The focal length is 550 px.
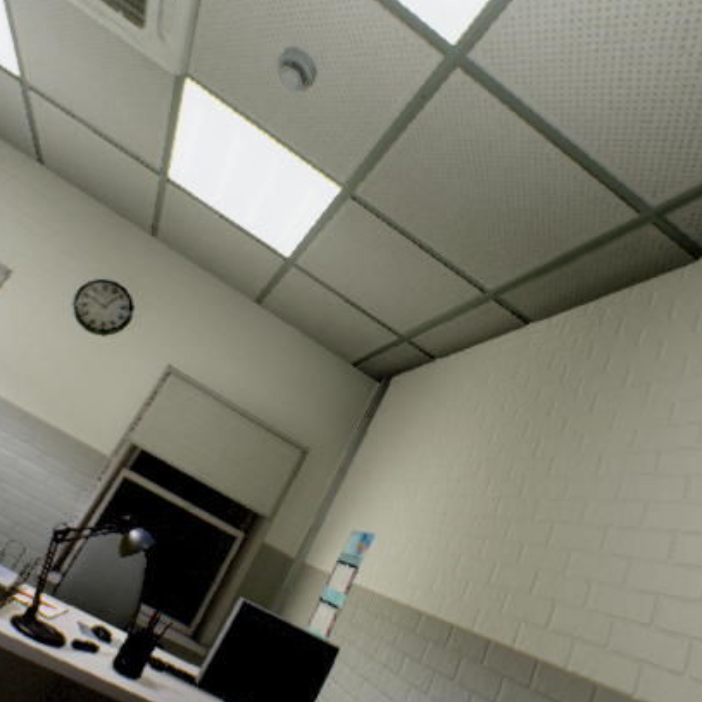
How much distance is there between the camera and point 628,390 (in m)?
2.30

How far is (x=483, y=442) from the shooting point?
2976 mm

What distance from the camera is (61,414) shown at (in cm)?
393

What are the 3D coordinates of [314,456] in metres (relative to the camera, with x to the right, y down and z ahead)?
(-0.32, 0.91, 4.66)

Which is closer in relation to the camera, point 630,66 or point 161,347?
point 630,66

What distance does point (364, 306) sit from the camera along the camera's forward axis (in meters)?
3.94

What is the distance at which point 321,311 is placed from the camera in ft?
14.1

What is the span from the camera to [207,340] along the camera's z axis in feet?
14.8

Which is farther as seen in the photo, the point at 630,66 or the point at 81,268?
the point at 81,268

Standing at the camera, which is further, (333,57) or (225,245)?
(225,245)

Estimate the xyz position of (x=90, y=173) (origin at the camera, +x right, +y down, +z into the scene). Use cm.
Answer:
(-195, -131, 402)

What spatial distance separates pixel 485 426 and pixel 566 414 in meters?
0.58

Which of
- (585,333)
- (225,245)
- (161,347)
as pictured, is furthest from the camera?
(161,347)

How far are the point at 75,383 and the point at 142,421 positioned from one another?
58 cm

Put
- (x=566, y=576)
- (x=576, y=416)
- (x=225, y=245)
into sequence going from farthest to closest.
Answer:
(x=225, y=245)
(x=576, y=416)
(x=566, y=576)

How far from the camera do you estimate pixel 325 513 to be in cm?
426

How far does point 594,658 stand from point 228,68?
2.76m

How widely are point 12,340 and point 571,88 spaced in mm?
3867

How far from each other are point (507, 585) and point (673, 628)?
70cm

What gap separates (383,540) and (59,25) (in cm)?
332

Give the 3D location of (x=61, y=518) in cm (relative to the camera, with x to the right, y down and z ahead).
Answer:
(-210, 121, 378)

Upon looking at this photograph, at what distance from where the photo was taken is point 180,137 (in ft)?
10.5

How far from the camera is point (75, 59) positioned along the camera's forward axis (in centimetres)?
299
